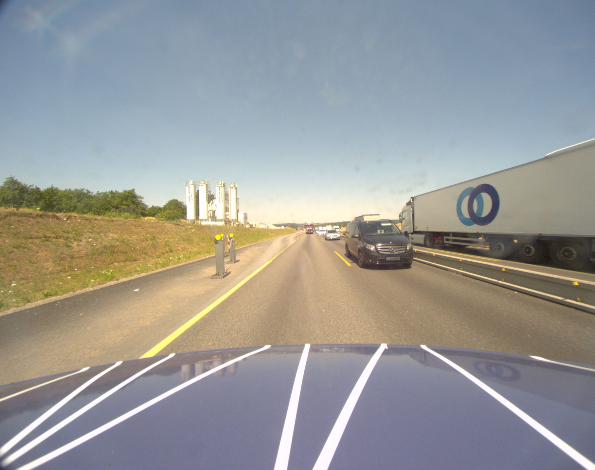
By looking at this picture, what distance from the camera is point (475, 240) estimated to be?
480 inches

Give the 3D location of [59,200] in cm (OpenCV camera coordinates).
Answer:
(-6917, -1003, 6892)

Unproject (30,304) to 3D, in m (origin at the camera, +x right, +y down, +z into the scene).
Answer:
(-7.43, 1.94, 6.68)

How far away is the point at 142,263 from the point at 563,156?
777 inches

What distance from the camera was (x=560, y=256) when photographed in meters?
7.12

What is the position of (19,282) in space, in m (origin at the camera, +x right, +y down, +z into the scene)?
(-9.75, 1.67, 8.41)

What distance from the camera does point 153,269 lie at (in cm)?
1161

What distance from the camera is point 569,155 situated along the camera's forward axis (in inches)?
262

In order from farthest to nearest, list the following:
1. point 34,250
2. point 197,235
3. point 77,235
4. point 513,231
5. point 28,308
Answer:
point 197,235 → point 77,235 → point 34,250 → point 513,231 → point 28,308

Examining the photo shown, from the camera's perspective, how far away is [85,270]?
426 inches

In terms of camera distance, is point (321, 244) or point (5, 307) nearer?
point (5, 307)

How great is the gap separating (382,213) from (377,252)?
26.6 meters

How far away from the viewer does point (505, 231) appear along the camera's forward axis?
9045 mm

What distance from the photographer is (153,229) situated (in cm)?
1950

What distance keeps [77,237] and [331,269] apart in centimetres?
1370

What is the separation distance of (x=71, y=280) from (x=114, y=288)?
3.24 m

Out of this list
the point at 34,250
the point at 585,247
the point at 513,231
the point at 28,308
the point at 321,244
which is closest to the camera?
the point at 28,308

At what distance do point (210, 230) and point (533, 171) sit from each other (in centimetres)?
3017

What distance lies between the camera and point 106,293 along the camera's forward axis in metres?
7.03

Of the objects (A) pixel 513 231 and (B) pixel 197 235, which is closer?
(A) pixel 513 231

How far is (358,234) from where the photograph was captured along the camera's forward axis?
11753mm

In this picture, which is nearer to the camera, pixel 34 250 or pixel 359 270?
pixel 359 270

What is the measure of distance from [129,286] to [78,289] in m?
2.13
